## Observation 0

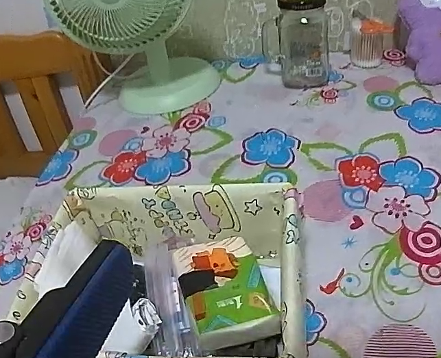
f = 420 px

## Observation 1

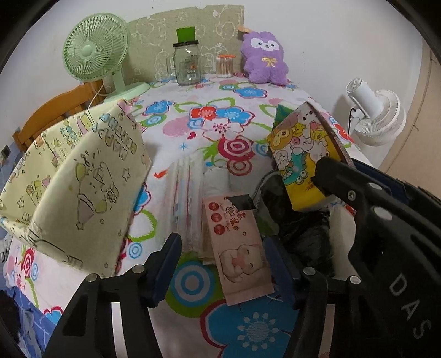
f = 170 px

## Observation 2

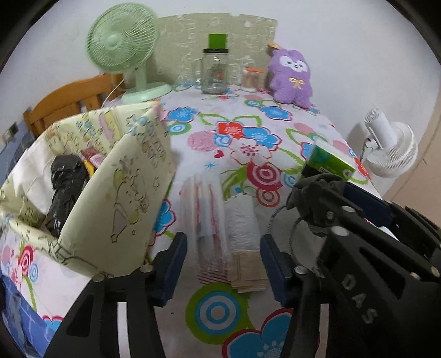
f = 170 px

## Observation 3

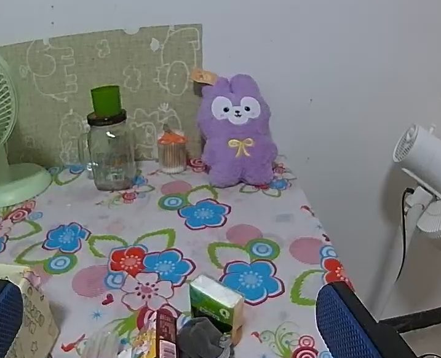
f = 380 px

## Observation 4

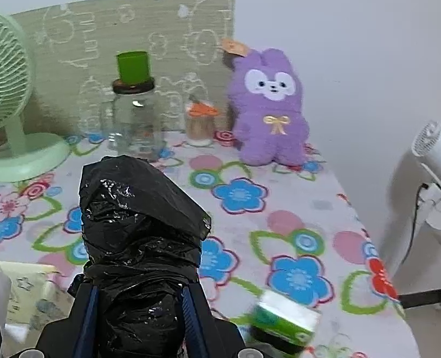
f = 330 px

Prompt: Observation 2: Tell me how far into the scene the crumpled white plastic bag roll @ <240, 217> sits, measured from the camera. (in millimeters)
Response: 156 mm

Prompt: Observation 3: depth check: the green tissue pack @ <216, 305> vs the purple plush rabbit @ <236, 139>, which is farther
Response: The purple plush rabbit

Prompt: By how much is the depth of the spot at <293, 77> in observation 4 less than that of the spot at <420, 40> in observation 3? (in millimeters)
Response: 164 mm

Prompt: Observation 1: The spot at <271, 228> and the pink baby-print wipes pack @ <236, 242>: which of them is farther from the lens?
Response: The spot at <271, 228>

